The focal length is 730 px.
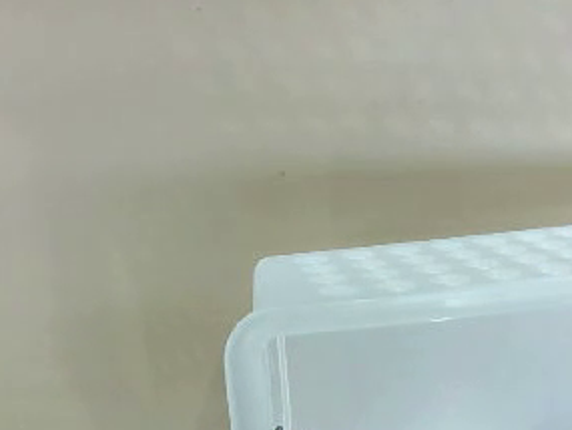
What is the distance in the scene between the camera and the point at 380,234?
216mm

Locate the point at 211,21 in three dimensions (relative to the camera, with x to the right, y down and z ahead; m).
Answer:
(-0.020, -0.055, 0.200)

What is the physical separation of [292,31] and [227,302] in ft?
0.271

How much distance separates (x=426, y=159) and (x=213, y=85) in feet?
0.214

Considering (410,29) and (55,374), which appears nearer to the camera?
(410,29)

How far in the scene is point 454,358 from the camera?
8.40 inches

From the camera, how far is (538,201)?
0.704ft

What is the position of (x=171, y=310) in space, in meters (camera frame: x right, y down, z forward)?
(-0.035, 0.029, 0.219)

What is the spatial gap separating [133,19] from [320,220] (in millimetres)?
79

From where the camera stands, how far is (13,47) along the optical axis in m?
0.199

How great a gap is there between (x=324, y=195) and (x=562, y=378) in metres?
0.096

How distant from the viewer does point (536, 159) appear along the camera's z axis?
0.695 ft

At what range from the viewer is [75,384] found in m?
0.224

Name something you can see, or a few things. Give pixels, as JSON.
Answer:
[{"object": "basket", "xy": [498, 282]}]

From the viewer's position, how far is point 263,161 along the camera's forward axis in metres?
0.210

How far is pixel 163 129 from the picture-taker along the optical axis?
0.207 metres

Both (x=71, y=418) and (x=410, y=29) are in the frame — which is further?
(x=71, y=418)
